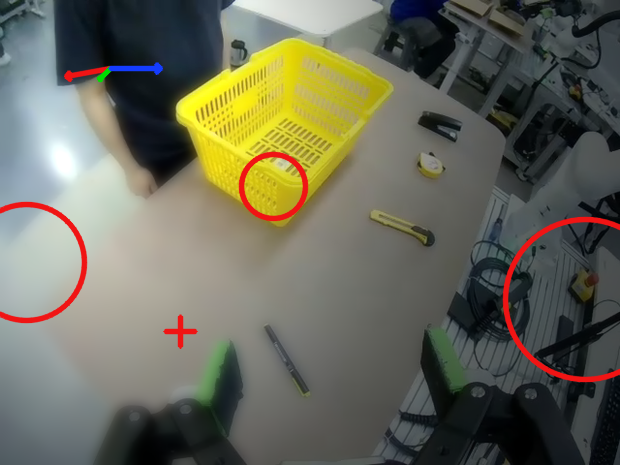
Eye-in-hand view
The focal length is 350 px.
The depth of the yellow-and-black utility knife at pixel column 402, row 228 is 69.8 cm.
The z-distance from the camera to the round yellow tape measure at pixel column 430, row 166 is 79.3 cm.
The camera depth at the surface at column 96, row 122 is 66.1 cm.
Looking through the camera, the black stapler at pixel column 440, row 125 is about 88.2 cm away.
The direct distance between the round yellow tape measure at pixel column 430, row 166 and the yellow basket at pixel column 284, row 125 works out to 36.0 cm.
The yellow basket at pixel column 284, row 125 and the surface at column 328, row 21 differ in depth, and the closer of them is the yellow basket at pixel column 284, row 125.
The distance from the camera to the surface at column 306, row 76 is 71.5 cm.
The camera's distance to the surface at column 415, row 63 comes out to 238.1 cm.
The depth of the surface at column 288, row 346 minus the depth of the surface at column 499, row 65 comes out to -247.8 cm.
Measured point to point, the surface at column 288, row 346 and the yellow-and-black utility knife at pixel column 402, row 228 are 33.2 cm apart.
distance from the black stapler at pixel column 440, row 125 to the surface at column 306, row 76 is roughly 40.4 cm
